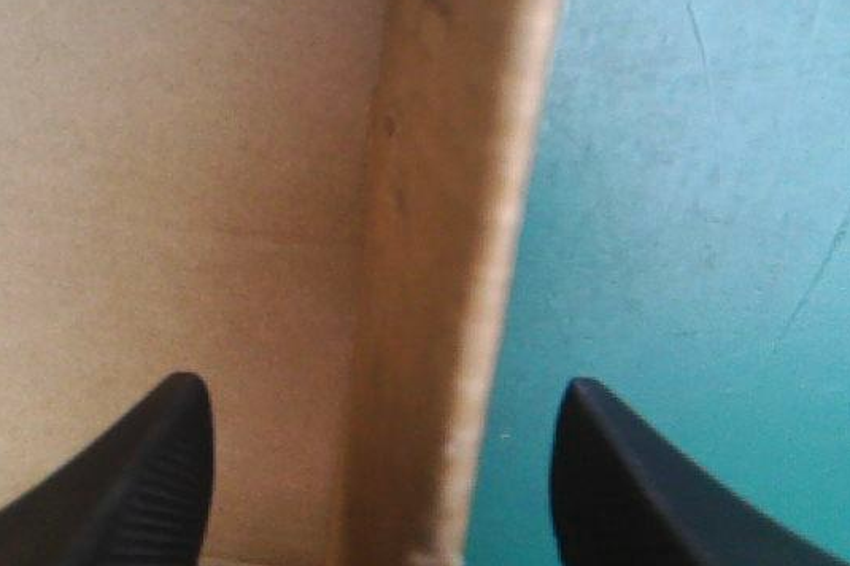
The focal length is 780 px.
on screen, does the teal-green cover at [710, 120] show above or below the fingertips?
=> Above
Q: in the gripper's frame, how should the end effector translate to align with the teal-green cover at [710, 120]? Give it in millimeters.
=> Right: 66 mm, then up: 37 mm
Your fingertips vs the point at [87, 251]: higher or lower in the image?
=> Lower
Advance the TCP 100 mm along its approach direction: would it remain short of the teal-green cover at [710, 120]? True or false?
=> False
